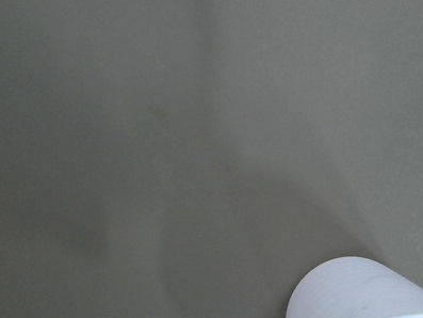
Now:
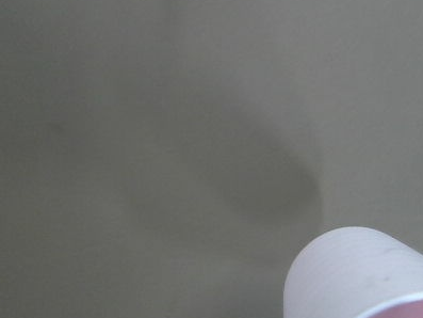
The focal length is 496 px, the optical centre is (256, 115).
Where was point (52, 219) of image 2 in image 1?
[162, 216]
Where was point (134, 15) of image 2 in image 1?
out of view
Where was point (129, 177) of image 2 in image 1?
[243, 162]
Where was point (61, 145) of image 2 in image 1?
[165, 132]
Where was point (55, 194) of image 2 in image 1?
[163, 188]
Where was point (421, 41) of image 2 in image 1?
out of view
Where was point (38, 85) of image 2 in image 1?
[135, 66]
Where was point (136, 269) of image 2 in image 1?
[259, 265]
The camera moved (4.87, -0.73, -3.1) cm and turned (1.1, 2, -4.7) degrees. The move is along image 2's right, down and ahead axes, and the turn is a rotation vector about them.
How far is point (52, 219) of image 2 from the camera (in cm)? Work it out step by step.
Match in image 1: (162, 216)
Lens distortion: small
With the camera's turn undone = (162, 216) rotated by (-1.1, -2, 4.7) degrees = (135, 218)
Shift in x = 135 − 52 = 83 px
Pixels from centre = 135 − 256 = -121 px
Depth = (focal length × move right − pixels from centre × move ahead) / shift = (496 × 4.87 − (-121) × (-3.1)) / 83 = (2415.52 − 375.1) / 83 = 2040.42 / 83 = 24.6 cm
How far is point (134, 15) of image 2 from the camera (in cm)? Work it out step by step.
Match in image 1: out of view, so can't triangulate
Depth ≈ 24.7 cm
